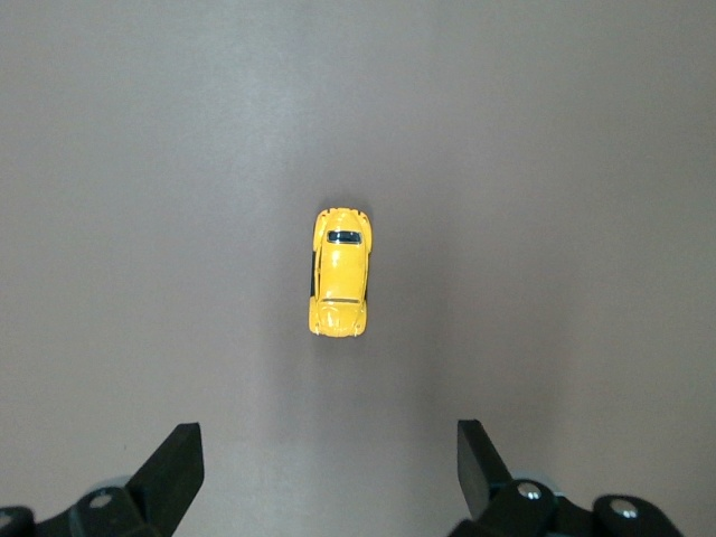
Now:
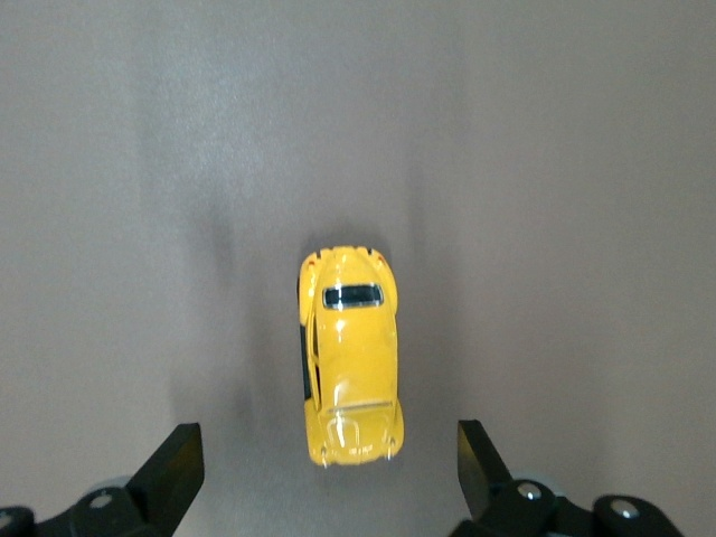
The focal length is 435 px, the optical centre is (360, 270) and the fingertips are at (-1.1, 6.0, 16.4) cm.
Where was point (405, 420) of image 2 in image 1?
[369, 318]
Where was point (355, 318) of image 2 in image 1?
[344, 250]
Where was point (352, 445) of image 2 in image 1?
[335, 326]
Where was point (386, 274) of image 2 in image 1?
[367, 227]
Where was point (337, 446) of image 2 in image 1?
[326, 325]
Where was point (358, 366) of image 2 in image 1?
[342, 278]
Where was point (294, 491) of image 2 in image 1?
[299, 349]
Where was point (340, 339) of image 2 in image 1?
[334, 261]
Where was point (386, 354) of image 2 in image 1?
[359, 272]
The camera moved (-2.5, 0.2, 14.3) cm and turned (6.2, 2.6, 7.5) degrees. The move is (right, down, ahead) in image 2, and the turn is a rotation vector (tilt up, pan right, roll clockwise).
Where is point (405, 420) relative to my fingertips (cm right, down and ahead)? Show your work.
Same point in image 1: (369, 318)
Lens distortion: small
Corrected for the turn = (369, 318) rotated by (-6.2, -2.6, -7.5) degrees = (359, 366)
Disparity in y = 366 − 420 = -54 px
Pixels from centre = 366 − 270 = 96 px
Depth = (focal length × move down − pixels from centre × move ahead) ÷ disparity = (435 × 0.2 − 96 × 14.3) ÷ (-54) = (87 − 1372.8) ÷ (-54) = -1285.8 ÷ (-54) = 23.8 cm
Right of the camera = (x − centre x) × depth ÷ focal length = (405 − 360) × 23.8 ÷ 435 = 2.5 cm
Down from the camera = (y − centre y) × depth ÷ focal length = (420 − 270) × 23.8 ÷ 435 = 8.2 cm
From the fingertips = (right, down, depth) − fingertips = (2.5, 8.2, 23.8) − (-1.1, 6.0, 16.4) = (3.6, 2.2, 7.4) cm
Between the fingers? no
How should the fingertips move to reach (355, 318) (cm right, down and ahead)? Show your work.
Same point in image 1: (344, 250)
Lens distortion: small
Corrected for the turn = (344, 250) rotated by (-6.2, -2.6, -7.5) degrees = (325, 301)
Disparity in x = 325 − 355 = -30 px
Pixels from centre = 325 − 360 = -35 px
Depth = (focal length × move right − pixels from centre × move ahead) ÷ disparity = (435 × (-2.5) − (-35) × 14.3) ÷ (-30) = (-1087.5 − (-500.5)) ÷ (-30) = -587 ÷ (-30) = 19.6 cm
Right of the camera = (x − centre x) × depth ÷ focal length = (355 − 360) × 19.6 ÷ 435 = -0.2 cm
Down from the camera = (y − centre y) × depth ÷ focal length = (318 − 270) × 19.6 ÷ 435 = 2.2 cm
From the fingertips = (right, down, depth) − fingertips = (-0.2, 2.2, 19.6) − (-1.1, 6.0, 16.4) = (0.9, -3.8, 3.2) cm
Between the fingers? no
